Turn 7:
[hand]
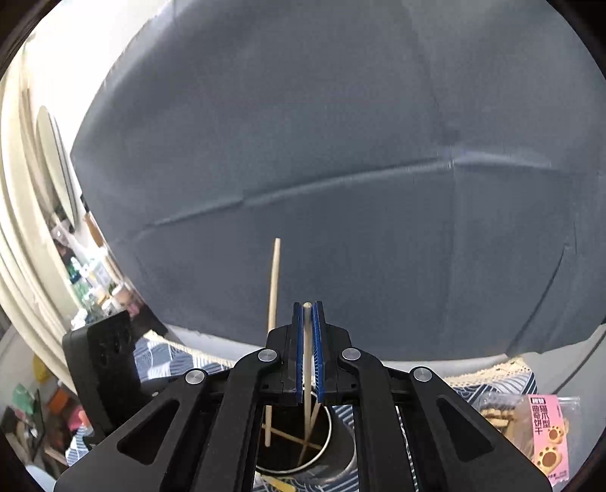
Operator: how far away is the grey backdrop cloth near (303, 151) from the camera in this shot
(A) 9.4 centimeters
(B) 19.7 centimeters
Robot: (B) 19.7 centimeters
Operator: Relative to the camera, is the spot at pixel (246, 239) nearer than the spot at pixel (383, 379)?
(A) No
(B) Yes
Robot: (A) No
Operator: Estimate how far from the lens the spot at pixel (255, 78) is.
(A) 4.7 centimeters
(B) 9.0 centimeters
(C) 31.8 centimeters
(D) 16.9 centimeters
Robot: (D) 16.9 centimeters
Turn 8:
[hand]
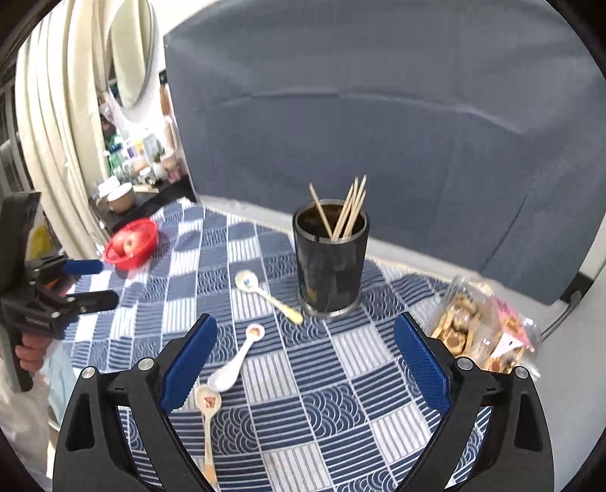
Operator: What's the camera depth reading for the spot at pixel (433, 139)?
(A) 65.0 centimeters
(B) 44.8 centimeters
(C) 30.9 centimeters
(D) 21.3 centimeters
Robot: (C) 30.9 centimeters
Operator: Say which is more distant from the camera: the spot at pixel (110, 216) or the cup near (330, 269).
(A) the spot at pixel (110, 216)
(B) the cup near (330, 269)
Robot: (A) the spot at pixel (110, 216)
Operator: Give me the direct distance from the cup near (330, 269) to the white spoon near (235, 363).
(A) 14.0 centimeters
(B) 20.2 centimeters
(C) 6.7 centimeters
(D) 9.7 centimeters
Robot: (B) 20.2 centimeters
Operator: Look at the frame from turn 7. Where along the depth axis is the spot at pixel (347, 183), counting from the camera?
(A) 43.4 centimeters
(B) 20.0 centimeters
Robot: (B) 20.0 centimeters
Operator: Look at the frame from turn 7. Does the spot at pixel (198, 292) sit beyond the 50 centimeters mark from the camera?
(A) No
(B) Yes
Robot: (A) No
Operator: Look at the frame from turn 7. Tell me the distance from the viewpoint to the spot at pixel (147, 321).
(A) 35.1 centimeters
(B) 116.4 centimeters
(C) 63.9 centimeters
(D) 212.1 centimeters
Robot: (C) 63.9 centimeters
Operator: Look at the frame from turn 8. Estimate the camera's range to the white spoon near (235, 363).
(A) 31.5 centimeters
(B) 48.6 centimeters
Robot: (A) 31.5 centimeters
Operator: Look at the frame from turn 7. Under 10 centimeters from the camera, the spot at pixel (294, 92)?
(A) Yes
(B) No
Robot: (B) No
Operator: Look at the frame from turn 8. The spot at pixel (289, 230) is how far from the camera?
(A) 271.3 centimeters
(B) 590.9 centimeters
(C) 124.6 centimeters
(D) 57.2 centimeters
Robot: (D) 57.2 centimeters
